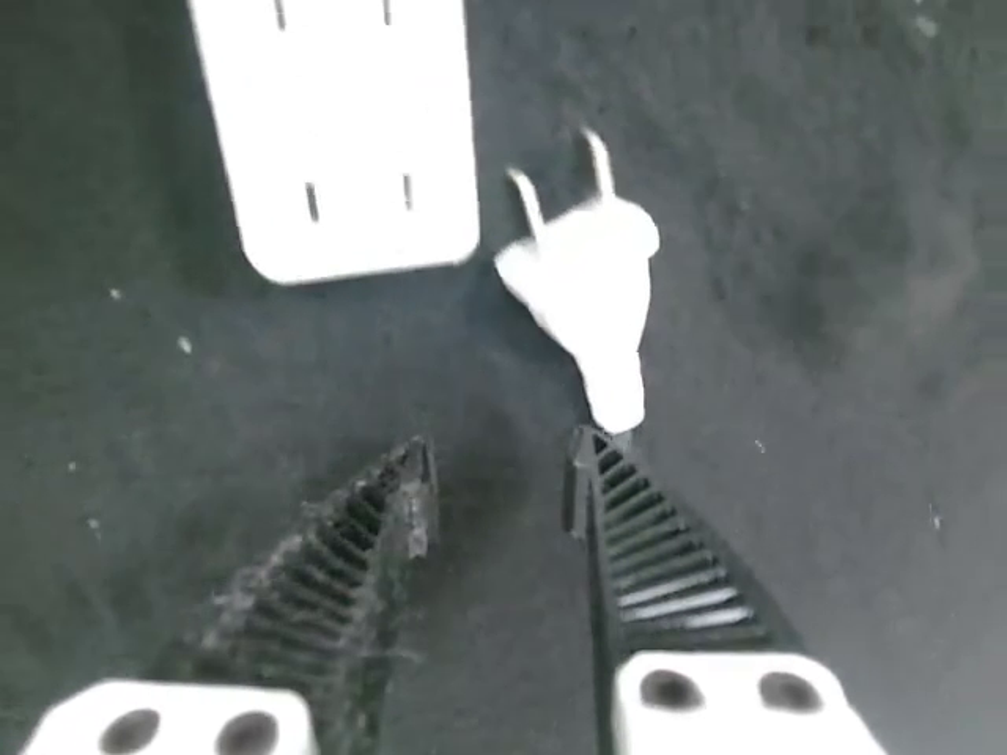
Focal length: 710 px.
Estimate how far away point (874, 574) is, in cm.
19.5
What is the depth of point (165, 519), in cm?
11.9
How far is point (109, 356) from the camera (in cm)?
10.5
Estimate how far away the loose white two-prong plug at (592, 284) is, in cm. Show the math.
True size: about 2.7 cm
Edge pixels: (535, 321), (660, 242)
Size in pixels = sqrt((660 - 535)^2 + (321 - 242)^2) = 148 px
Distance = focal length * true size / size in pixels = 710 * 2.7 / 148 = 13.0 cm
